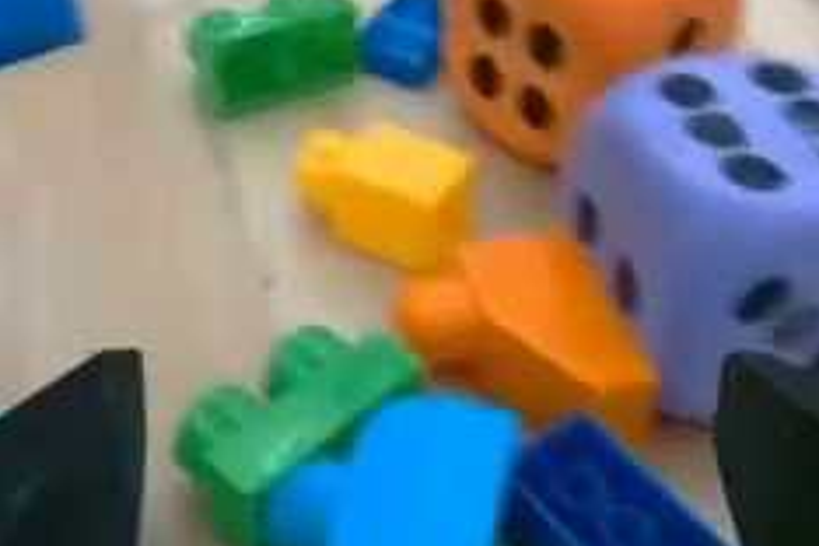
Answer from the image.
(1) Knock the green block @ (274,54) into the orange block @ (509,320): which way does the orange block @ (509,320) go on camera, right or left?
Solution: Right
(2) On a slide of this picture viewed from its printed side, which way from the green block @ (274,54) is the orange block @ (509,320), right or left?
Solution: Right
